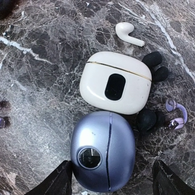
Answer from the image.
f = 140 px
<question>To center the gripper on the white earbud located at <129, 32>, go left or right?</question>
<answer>right</answer>
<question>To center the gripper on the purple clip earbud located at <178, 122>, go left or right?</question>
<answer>right</answer>
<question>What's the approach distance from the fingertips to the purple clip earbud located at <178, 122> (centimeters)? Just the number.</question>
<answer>2.2</answer>
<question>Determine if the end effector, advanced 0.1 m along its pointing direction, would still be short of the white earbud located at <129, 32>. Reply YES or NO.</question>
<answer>NO</answer>
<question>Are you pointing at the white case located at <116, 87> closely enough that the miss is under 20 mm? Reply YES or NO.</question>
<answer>NO</answer>
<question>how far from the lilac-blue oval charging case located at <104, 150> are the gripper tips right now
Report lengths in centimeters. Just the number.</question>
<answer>2.2</answer>
